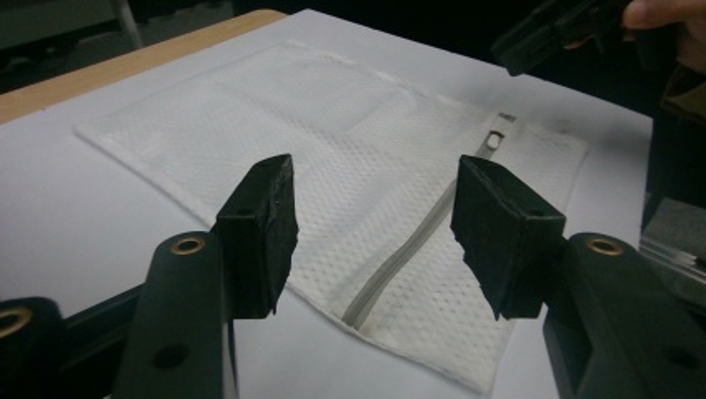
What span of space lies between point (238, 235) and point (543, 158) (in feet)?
1.114

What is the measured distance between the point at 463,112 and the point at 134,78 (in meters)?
0.366

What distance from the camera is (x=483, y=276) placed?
0.305 ft

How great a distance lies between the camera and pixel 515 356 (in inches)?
8.16

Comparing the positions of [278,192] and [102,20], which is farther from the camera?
[102,20]

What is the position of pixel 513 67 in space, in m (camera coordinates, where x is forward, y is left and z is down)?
(0.311, -0.139, -0.115)

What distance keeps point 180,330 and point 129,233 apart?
236 mm

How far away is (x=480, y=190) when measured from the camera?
0.094 m

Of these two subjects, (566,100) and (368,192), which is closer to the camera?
(368,192)

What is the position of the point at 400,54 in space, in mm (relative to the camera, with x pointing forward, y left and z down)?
(496, -65, -201)

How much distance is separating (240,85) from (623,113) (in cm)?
43.7

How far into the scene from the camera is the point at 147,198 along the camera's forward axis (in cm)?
27.5

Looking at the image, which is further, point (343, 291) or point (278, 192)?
point (343, 291)

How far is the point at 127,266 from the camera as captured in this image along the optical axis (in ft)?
0.762

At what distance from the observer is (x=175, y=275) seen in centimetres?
6.7

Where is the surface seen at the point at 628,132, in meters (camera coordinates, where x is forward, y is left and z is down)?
(0.385, -0.296, -0.073)

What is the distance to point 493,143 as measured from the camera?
354 mm

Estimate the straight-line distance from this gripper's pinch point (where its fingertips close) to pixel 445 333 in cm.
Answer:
14.5

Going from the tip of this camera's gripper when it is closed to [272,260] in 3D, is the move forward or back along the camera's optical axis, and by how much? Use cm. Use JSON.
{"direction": "back", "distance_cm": 2.2}

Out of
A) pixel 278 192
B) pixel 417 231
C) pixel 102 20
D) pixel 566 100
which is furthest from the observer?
pixel 102 20

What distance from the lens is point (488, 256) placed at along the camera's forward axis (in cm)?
9.0

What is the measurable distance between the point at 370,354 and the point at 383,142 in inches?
7.93

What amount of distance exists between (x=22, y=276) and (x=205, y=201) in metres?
0.116

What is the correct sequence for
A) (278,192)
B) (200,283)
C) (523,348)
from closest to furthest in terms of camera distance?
(200,283) < (278,192) < (523,348)

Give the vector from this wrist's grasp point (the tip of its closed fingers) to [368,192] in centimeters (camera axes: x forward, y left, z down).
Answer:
(18.7, -0.8, -0.2)

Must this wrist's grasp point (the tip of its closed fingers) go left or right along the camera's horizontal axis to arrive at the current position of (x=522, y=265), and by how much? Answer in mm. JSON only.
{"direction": "right", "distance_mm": 32}

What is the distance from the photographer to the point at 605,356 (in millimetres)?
55
